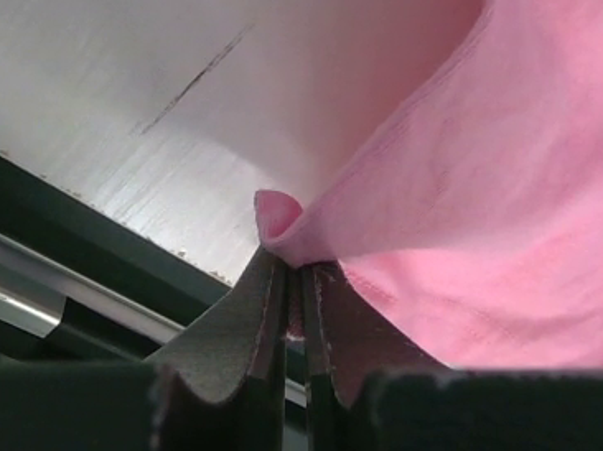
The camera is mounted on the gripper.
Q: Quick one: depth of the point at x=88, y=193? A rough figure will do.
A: 16 cm
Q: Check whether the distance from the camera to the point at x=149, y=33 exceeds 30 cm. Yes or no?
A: no
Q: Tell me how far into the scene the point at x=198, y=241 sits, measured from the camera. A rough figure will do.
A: 17 cm
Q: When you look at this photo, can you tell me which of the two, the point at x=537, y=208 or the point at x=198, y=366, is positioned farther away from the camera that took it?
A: the point at x=537, y=208
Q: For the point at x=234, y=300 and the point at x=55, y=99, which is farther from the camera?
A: the point at x=55, y=99
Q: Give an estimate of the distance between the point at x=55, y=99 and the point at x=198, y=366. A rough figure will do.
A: 9 cm
